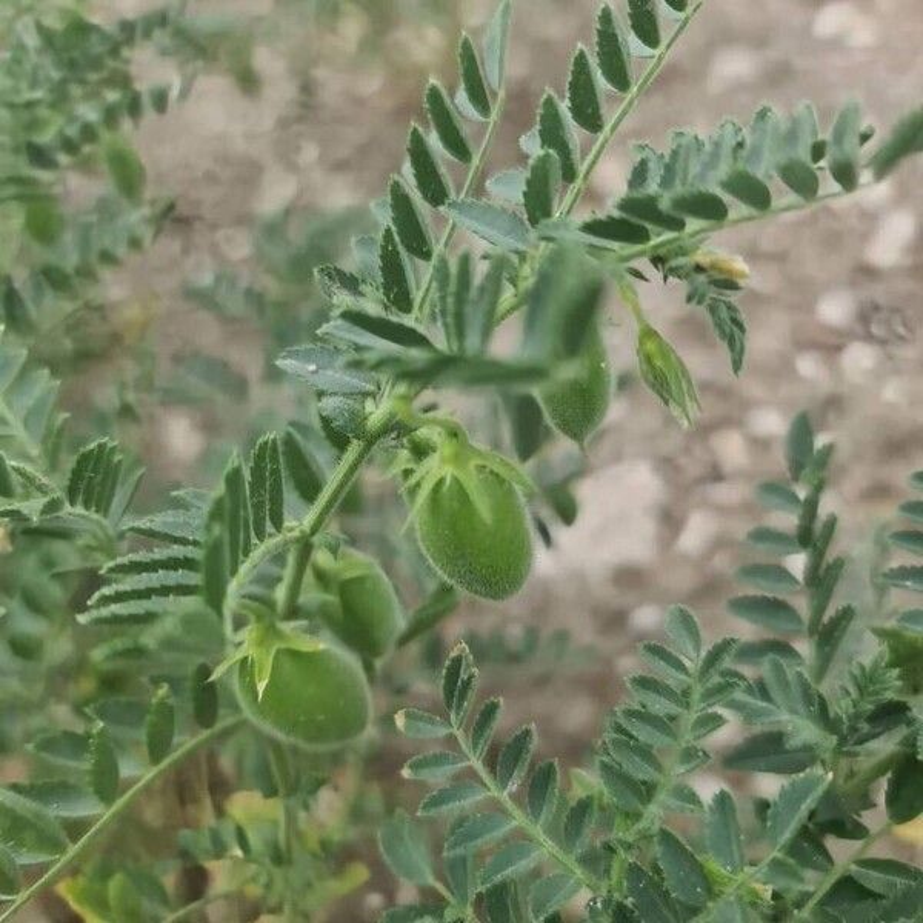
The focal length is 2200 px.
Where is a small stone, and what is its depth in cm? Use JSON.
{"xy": [891, 240], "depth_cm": 76.5}
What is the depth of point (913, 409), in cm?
71.4
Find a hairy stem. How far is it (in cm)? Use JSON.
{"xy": [660, 788], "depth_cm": 36.2}
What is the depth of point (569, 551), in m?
0.708
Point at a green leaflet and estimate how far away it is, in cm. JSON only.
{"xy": [559, 136], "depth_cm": 33.1}
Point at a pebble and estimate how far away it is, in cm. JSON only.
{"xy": [611, 523], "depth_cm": 71.0}
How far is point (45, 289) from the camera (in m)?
0.533
